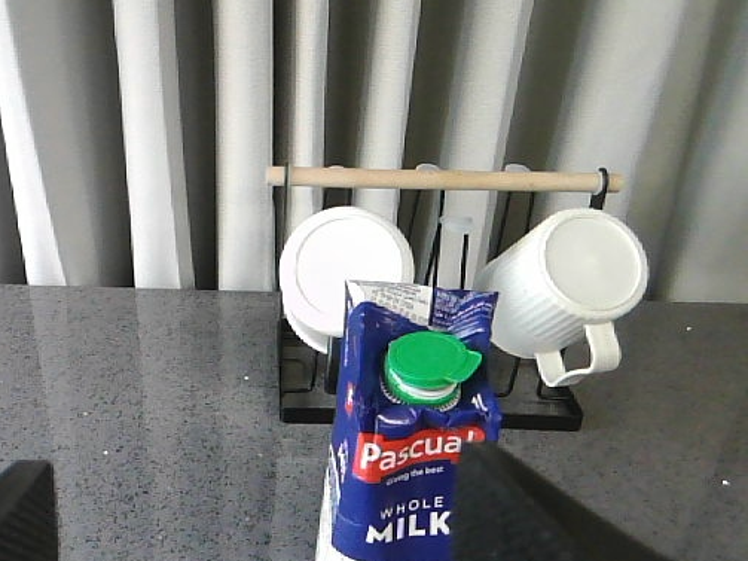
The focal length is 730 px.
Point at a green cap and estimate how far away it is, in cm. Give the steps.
Position in the image: (426, 363)
Opposite edges: (403, 401), (448, 333)
Apparent span = √((448 - 403)² + (401 - 333)²) = 82 px
True span ≈ 3.3 cm
Distance = focal length × true span / apparent span = 730 × 3.3 / 82 = 29.4 cm
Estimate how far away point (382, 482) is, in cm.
27.9
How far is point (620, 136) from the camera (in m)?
0.63
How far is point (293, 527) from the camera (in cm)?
45.8
